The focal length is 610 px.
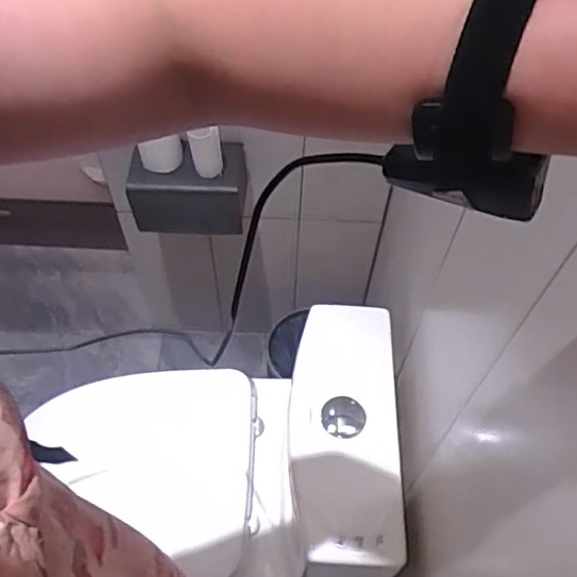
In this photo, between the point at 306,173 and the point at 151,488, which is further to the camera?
the point at 306,173

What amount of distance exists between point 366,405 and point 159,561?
1.146 ft

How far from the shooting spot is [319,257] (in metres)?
1.342

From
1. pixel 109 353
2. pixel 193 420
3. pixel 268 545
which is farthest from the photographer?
pixel 109 353

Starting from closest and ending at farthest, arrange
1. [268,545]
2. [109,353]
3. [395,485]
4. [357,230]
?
[395,485] → [268,545] → [357,230] → [109,353]

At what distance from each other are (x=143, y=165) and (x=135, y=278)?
72.4cm

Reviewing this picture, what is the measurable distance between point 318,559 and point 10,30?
27.63 inches

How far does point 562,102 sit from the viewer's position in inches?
8.13

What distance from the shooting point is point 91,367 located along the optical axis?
161.0 cm

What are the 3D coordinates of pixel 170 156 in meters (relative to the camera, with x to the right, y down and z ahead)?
(-0.203, -0.227, 1.044)

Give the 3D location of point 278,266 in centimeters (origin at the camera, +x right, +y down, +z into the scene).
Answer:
(-2.2, -5.1, 139.0)

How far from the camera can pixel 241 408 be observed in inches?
43.98

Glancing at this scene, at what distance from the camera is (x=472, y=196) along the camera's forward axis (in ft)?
0.921

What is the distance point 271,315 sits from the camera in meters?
1.476

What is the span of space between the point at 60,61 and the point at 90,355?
1.482 metres

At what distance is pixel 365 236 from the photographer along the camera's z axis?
4.185 ft

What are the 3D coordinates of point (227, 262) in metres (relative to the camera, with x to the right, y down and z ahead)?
(-0.151, -0.063, 1.506)

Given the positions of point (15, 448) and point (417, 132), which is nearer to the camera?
point (417, 132)

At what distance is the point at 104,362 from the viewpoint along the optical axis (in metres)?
1.613

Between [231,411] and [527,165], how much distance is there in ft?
3.023

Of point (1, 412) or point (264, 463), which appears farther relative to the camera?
point (264, 463)

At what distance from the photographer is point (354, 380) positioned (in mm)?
889

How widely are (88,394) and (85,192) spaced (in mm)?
507
